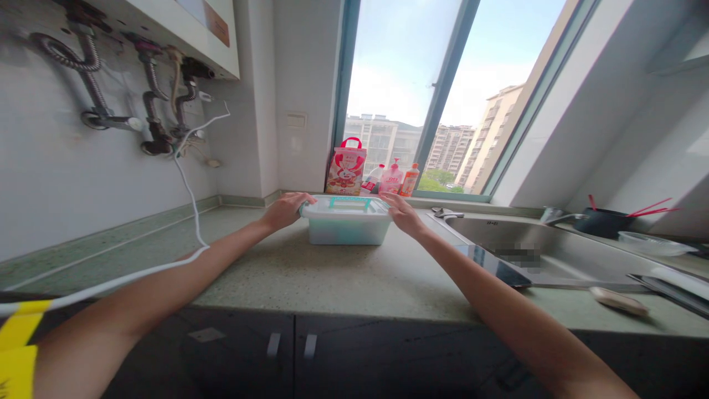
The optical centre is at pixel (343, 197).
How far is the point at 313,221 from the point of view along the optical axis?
415 mm

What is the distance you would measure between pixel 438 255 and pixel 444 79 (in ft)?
3.030

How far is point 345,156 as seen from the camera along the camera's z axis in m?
0.739

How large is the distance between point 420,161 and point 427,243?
0.678 meters

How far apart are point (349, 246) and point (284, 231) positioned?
0.634 ft

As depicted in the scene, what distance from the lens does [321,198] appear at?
51.2 centimetres

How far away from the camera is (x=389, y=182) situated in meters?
0.835

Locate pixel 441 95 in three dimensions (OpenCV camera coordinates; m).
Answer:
(0.426, -0.585, 0.742)

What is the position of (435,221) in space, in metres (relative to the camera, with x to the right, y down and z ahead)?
(0.374, 0.132, 0.694)

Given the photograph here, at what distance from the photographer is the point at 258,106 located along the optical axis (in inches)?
21.76

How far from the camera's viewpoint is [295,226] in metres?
0.519

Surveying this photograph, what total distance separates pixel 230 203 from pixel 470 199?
3.961 ft

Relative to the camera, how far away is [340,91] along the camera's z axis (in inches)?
29.28

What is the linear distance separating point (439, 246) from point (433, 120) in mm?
788

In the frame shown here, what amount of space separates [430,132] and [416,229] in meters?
0.711

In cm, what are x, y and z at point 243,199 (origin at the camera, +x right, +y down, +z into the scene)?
(-39.8, 1.2, 68.4)

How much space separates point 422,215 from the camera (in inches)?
30.45

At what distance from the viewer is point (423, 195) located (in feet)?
3.329
